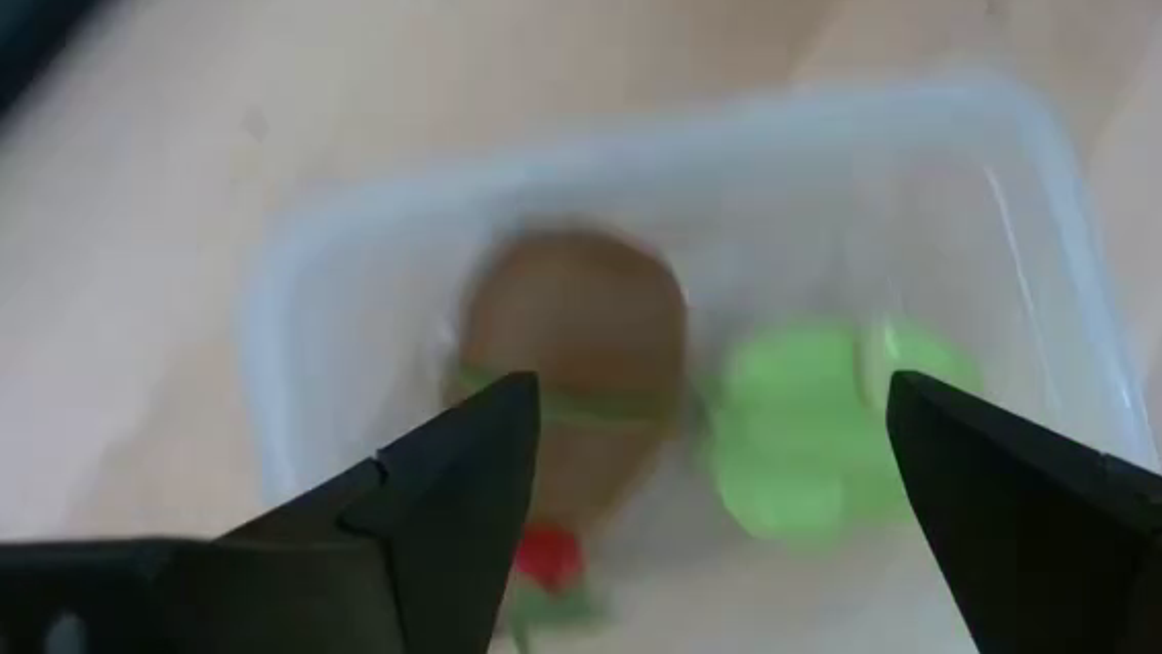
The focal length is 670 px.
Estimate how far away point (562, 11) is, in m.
0.186
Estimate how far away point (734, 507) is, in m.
0.152
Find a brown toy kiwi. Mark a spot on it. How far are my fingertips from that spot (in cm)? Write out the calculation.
Where the fingertips would meet: at (722, 407), depth ≈ 11.0 cm
Brown toy kiwi: at (576, 312), depth ≈ 13.0 cm
Ahead = object depth - fingertip depth = 13.0 - 11.0 = 2.0 cm
Right of the fingertips ≈ -2.7 cm
Down from the fingertips ≈ -1.5 cm
Total distance = sqrt(ahead^2 + right^2 + down^2) = sqrt(2.0^2 + (-2.7)^2 + (-1.5)^2) = 3.7 cm
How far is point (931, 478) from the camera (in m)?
0.093
